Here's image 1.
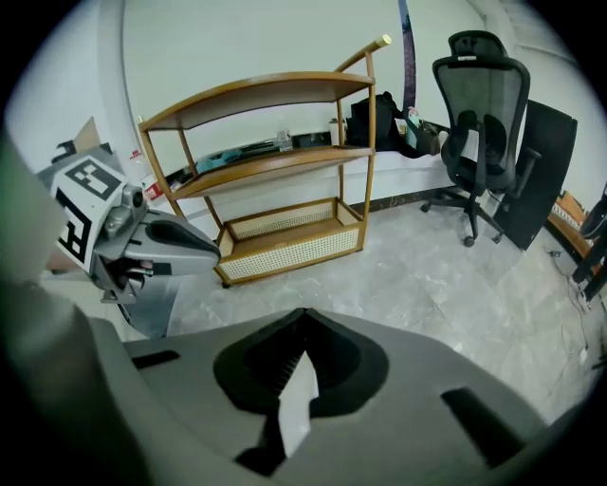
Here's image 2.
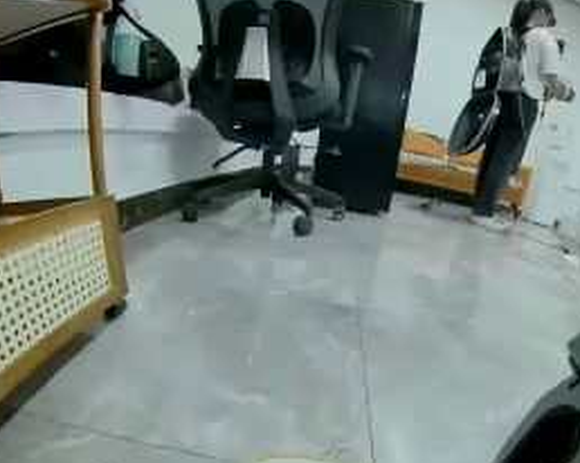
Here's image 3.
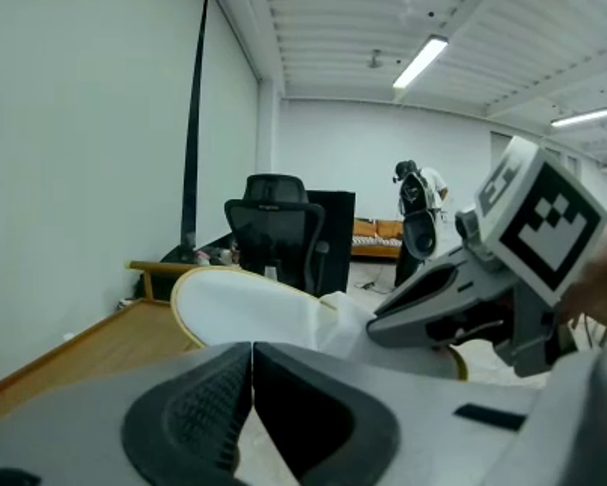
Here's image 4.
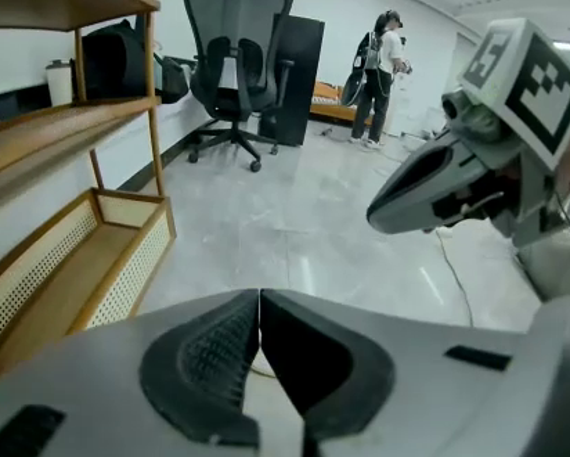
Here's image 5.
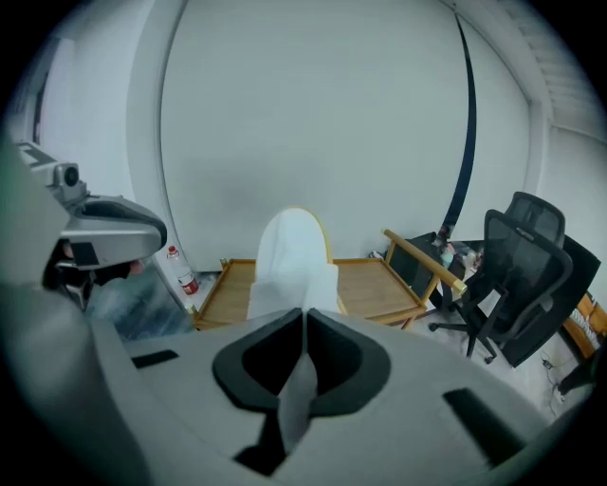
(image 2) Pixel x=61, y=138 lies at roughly 72.3 centimeters from the camera.
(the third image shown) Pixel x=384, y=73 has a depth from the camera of 290.9 centimeters.
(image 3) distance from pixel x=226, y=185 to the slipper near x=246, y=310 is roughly 184.5 centimeters
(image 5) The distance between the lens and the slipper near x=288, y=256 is 13.9 centimeters.
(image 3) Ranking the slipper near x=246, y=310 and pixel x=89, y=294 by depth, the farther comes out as pixel x=89, y=294.
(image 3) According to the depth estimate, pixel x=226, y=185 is 183.5 centimeters from the camera.
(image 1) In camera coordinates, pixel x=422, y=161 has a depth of 74.7 centimeters.
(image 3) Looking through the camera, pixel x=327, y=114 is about 363.3 centimeters away.
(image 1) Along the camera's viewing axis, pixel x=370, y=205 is 90.7 centimeters out.
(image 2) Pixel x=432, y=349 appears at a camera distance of 52.4 centimeters.
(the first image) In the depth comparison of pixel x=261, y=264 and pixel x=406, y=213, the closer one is pixel x=261, y=264.
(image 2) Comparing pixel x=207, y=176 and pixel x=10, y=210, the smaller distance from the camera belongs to pixel x=10, y=210.
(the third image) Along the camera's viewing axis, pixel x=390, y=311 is 20.2 centimeters out.
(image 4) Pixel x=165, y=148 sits 98.9 centimeters from the camera.
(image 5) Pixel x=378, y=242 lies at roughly 80.2 centimeters from the camera.
